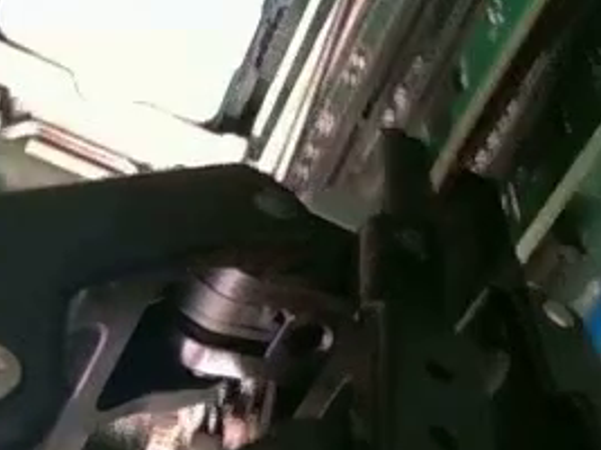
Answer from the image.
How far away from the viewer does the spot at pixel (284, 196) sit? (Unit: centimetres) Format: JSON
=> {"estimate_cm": 12.2}
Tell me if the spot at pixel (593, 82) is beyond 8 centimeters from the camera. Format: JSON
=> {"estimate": true}
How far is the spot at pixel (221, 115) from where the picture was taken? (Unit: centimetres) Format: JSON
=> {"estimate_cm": 17.2}
